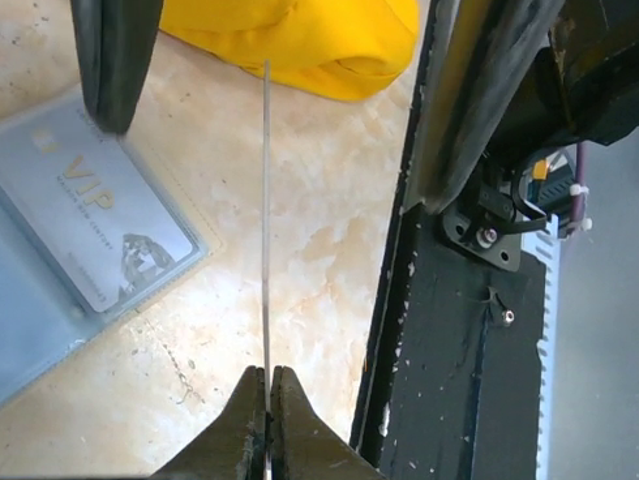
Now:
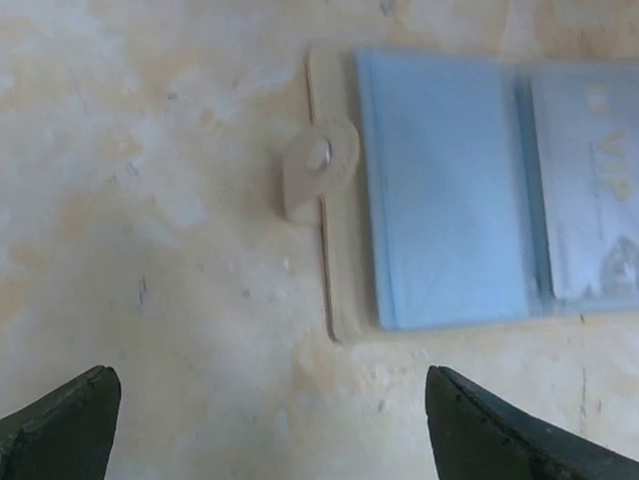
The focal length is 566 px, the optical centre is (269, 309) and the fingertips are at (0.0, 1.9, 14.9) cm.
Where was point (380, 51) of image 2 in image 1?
out of view
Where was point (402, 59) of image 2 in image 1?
out of view
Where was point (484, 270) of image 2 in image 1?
[24, 327]
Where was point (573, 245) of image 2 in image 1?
[89, 265]
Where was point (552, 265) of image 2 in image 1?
[81, 290]
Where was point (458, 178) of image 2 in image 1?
out of view
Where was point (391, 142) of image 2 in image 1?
out of view
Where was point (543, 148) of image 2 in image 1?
[18, 203]
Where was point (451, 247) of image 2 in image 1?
out of view
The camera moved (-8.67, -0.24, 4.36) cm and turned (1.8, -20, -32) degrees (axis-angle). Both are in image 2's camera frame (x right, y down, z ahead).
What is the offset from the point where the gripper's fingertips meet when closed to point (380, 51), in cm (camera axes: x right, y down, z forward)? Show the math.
Match in image 1: out of view, so can't triangulate
Depth by eye ~ 18.9 cm
Right of the camera = (x - centre x) * depth / focal length = (380 - 269) * 18.9 / 566 = 3.7 cm
Down from the camera = (y - centre y) * depth / focal length = (51 - 309) * 18.9 / 566 = -8.6 cm
From the fingertips = (right, down, depth) - fingertips = (3.7, -8.6, 18.9) - (0.0, 1.9, 14.9) = (3.7, -10.5, 4.0) cm
Would closing now pinch that exact spot? no
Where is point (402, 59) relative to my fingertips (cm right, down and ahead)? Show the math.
Match in image 1: out of view, so can't triangulate
Depth by eye ~ 19.2 cm
Right of the camera = (x - centre x) * depth / focal length = (402 - 269) * 19.2 / 566 = 4.5 cm
Down from the camera = (y - centre y) * depth / focal length = (59 - 309) * 19.2 / 566 = -8.5 cm
From the fingertips = (right, down, depth) - fingertips = (4.5, -8.5, 19.2) - (0.0, 1.9, 14.9) = (4.5, -10.4, 4.3) cm
Would closing now pinch that exact spot? no
